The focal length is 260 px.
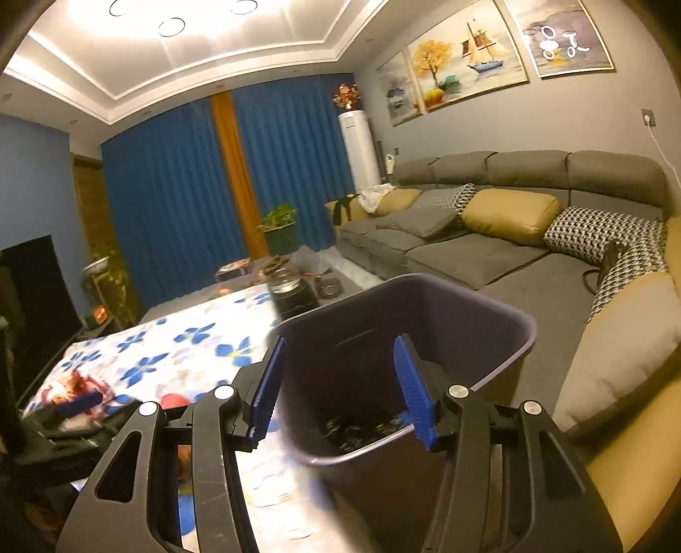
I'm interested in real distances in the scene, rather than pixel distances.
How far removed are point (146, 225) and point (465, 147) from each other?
360.1 centimetres

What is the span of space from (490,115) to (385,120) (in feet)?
5.182

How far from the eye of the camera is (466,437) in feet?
0.180

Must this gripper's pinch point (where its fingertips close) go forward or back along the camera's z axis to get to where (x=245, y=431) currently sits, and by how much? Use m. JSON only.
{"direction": "back", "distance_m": 0.066}

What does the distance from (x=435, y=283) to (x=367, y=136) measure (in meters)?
3.150

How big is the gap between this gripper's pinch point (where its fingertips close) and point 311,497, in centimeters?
13.9

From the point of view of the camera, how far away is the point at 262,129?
281.6 centimetres

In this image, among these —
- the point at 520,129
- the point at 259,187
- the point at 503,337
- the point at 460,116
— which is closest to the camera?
the point at 503,337

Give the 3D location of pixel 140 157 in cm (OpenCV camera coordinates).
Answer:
(-249.8, -152.7, 235.3)

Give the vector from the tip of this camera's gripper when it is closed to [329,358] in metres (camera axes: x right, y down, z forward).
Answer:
(-0.013, 0.076, 0.228)

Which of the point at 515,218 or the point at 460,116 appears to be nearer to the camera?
the point at 515,218

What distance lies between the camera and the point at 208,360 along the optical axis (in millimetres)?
372

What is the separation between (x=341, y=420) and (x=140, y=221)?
3.469m

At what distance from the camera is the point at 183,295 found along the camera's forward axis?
2988 mm

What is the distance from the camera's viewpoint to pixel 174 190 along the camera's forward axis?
265.2 centimetres

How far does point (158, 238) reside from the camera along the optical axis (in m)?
2.712

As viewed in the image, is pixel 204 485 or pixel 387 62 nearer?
pixel 204 485

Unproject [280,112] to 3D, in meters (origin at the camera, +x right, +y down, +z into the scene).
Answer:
(-0.734, -2.116, 2.818)

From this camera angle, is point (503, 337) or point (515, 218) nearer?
point (503, 337)

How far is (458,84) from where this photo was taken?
1.554m

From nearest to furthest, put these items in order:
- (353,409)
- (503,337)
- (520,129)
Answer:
(503,337)
(353,409)
(520,129)

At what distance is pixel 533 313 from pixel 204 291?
322.5cm

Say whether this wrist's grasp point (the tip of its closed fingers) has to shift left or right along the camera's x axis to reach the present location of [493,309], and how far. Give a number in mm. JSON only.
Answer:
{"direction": "right", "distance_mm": 155}

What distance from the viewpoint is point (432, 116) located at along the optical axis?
2.043m

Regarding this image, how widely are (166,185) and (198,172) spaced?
0.447 meters

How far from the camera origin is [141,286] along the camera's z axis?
275.3cm

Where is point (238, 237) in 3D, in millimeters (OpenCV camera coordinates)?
(-1233, -505, 3086)
